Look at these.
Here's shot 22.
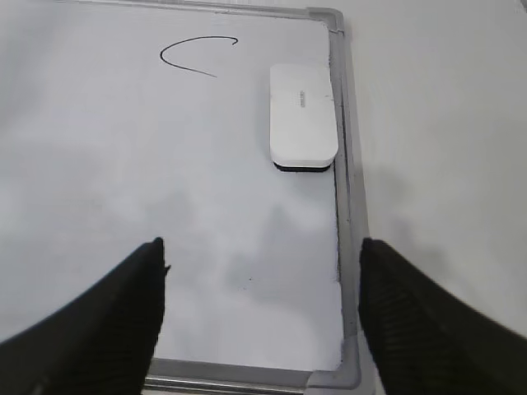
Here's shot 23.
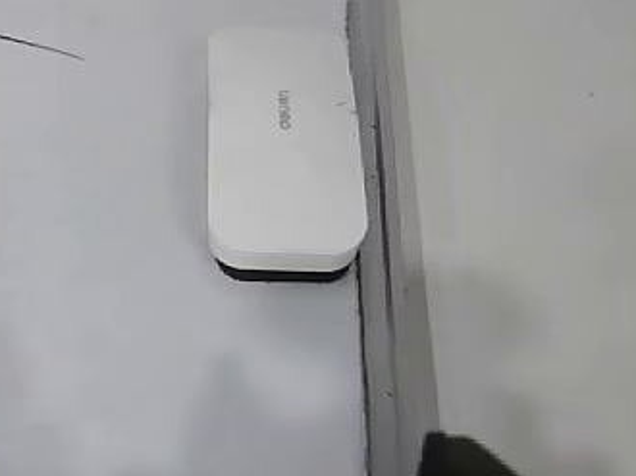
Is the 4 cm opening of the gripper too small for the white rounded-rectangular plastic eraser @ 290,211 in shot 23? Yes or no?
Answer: Yes
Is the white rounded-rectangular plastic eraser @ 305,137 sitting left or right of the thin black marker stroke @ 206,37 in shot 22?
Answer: Right
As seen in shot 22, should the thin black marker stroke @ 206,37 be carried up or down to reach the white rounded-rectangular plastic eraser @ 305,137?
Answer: Down
